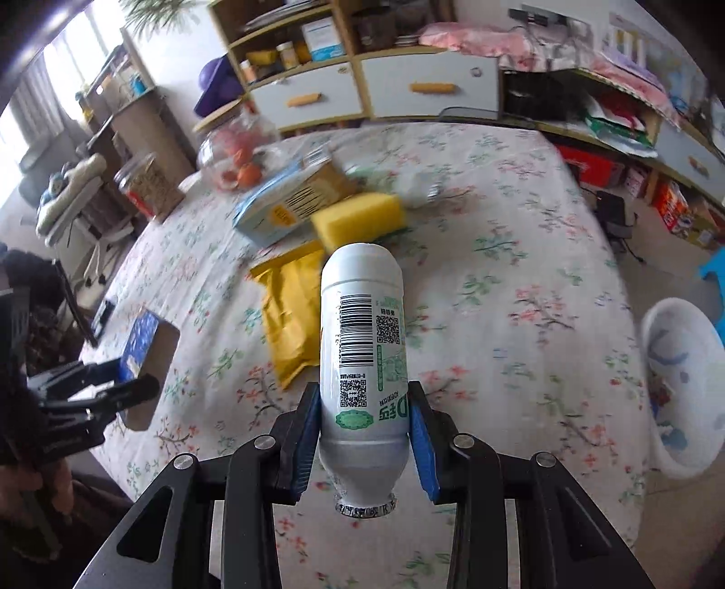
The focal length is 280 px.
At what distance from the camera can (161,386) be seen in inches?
6.50

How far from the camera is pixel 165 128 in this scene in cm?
100.1

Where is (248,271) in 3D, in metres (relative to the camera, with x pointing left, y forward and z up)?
(0.107, 0.242, 0.044)

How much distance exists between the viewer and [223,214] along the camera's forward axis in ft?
1.102

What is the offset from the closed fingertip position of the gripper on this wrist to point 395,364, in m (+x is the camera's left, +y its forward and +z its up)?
(-0.011, -0.023, 0.019)

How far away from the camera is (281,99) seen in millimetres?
661

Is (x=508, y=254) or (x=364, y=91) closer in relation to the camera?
(x=508, y=254)

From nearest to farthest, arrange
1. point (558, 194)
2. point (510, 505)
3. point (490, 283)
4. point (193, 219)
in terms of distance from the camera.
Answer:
point (510, 505) < point (490, 283) < point (558, 194) < point (193, 219)

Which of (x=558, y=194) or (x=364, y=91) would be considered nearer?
(x=558, y=194)

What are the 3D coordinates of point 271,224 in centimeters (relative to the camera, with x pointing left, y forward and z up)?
(9.2, 25.6, 9.4)

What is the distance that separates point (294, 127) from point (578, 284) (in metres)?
0.950

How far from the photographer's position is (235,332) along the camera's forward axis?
23.1 centimetres

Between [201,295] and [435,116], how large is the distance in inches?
29.91

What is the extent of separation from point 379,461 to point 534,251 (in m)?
0.212

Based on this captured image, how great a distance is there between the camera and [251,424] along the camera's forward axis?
18.6 centimetres

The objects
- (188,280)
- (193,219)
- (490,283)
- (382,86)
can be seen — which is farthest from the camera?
(382,86)

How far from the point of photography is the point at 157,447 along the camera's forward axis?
185 mm

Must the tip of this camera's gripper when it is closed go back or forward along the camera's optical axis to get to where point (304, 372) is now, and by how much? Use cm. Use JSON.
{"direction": "forward", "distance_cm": 6.9}

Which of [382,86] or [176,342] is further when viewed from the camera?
[382,86]

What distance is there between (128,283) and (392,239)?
0.433m

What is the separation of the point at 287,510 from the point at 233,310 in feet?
0.592

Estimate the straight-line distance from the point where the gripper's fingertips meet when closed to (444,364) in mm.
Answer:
73

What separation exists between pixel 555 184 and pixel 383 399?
313mm

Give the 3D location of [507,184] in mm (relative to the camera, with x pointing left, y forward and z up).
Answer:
(-156, 251, 147)

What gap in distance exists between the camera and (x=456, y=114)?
585mm

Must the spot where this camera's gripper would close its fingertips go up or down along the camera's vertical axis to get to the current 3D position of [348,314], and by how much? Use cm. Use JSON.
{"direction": "up", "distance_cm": 3.8}

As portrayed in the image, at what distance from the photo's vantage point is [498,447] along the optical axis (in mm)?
143
